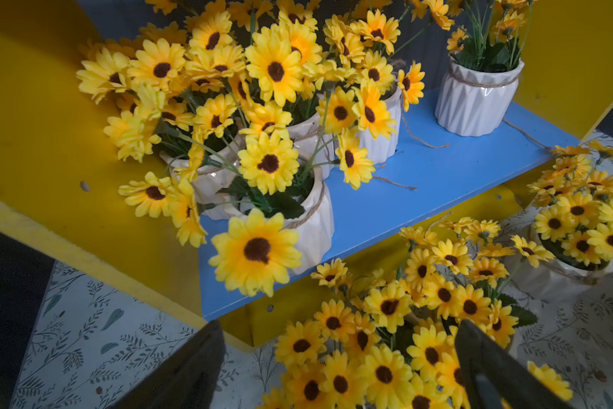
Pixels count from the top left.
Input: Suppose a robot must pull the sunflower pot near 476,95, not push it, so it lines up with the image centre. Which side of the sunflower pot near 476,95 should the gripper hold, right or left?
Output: left
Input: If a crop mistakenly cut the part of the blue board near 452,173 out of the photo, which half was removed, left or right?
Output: right
